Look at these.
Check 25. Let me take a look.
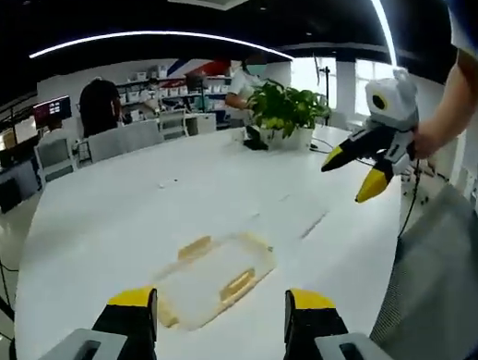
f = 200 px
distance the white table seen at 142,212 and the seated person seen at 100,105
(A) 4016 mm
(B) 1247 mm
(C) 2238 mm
C
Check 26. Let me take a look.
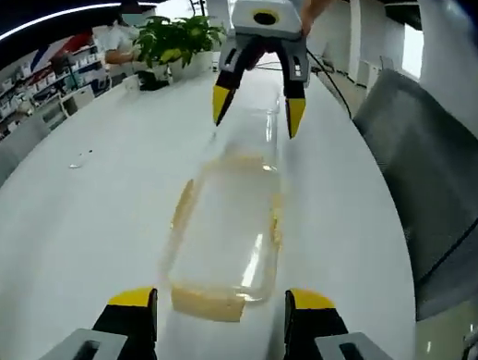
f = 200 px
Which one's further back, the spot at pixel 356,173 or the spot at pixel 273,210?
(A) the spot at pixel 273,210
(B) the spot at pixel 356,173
B
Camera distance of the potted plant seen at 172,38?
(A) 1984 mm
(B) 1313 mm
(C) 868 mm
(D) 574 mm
D
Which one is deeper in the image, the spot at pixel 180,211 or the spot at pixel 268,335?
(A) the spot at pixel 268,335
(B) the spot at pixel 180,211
B
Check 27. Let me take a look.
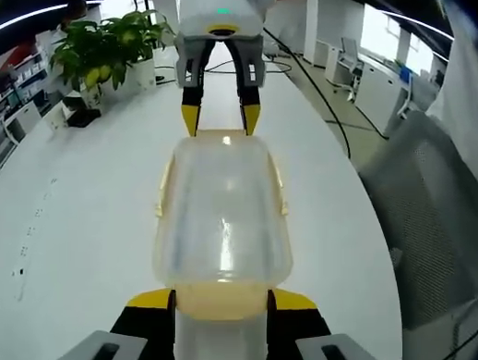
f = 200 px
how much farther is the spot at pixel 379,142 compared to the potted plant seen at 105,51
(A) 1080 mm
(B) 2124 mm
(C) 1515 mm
C
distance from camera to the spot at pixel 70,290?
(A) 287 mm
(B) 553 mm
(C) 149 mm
C
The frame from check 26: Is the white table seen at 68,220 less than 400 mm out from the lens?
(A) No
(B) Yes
B
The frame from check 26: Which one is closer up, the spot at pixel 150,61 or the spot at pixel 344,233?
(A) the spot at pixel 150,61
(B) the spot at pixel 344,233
B
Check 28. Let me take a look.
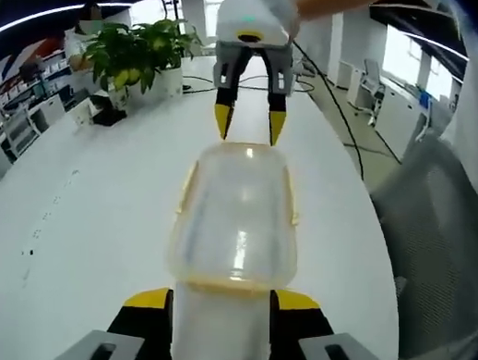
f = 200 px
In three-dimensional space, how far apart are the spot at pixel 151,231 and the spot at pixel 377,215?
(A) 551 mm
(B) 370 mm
B
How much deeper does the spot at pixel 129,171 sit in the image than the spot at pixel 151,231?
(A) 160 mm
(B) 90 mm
B
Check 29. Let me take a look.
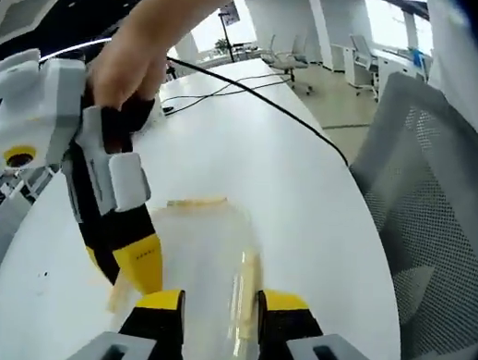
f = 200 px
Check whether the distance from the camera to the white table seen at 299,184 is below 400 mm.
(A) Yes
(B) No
A
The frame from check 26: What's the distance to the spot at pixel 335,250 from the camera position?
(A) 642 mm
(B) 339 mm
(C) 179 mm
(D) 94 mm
C
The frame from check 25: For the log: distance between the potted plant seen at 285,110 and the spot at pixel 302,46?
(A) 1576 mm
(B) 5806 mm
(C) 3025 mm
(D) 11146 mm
B
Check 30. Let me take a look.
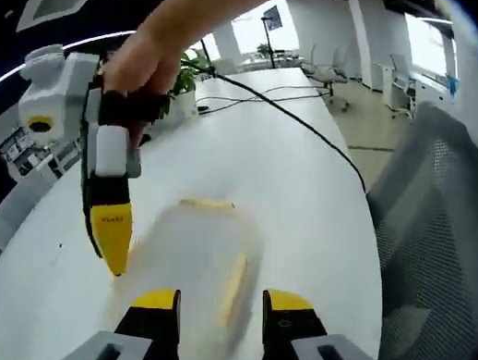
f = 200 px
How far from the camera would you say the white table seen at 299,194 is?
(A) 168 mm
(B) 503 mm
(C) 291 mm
C
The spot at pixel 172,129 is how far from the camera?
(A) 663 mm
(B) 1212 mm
A
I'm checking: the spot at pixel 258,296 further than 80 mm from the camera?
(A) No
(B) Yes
B
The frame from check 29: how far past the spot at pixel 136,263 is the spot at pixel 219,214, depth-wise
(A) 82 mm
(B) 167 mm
B
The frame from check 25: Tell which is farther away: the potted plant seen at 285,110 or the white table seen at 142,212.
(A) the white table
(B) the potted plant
B
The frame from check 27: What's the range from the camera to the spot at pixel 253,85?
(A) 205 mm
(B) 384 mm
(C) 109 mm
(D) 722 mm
A
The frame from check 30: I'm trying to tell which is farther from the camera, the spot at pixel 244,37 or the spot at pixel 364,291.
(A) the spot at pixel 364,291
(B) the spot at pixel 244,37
B
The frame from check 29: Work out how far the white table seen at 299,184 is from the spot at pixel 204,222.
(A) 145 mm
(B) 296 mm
A
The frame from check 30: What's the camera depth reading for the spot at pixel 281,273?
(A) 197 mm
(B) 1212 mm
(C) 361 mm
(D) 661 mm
A
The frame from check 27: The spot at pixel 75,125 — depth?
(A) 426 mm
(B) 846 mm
A
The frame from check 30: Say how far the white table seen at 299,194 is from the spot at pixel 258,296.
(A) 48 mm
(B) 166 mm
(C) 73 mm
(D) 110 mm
B
